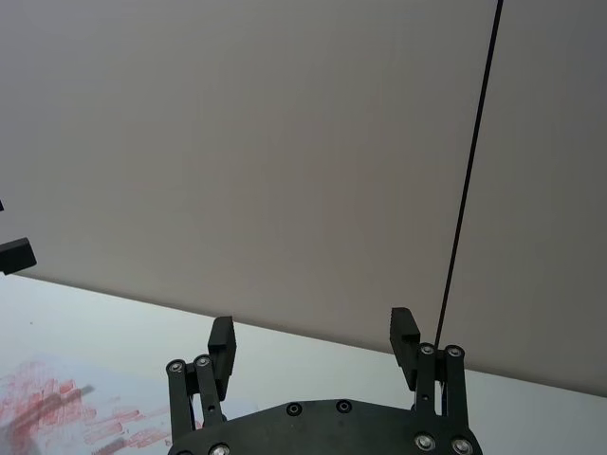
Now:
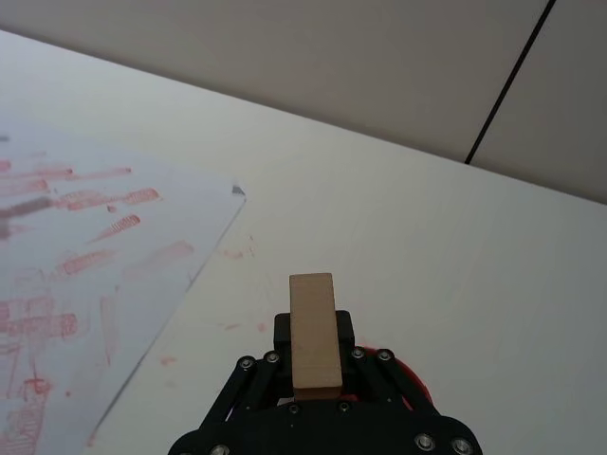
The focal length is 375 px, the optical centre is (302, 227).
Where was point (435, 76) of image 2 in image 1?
[394, 305]
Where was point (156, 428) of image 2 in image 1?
out of view
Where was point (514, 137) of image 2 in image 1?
[463, 342]
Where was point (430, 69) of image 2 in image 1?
[389, 301]
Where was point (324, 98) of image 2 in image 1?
[319, 321]
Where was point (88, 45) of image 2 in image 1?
[144, 292]
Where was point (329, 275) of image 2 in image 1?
out of view
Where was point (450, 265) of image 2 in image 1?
out of view
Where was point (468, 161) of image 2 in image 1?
hidden
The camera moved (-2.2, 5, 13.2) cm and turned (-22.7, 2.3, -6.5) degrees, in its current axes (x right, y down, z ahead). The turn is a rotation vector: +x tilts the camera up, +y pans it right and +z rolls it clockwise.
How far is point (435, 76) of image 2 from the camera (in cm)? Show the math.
Match in image 1: (394, 305)
Lens distortion: small
With the camera's turn undone = (394, 305) rotated by (22.7, -2.3, 6.5) degrees = (377, 164)
Parallax in y = 164 - 76 = 88 px
Pixels from centre = 164 - 227 = -63 px
Depth = (focal length · move down - pixels from centre · move ahead) / parallax = (375 · 5 - (-63) · 13.2) / 88 = (1875 - (-831.6)) / 88 = 2706.6 / 88 = 30.8 cm
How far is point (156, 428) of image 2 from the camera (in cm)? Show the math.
Match in image 1: out of view, so can't triangulate
Depth by eye ≈ 16.3 cm
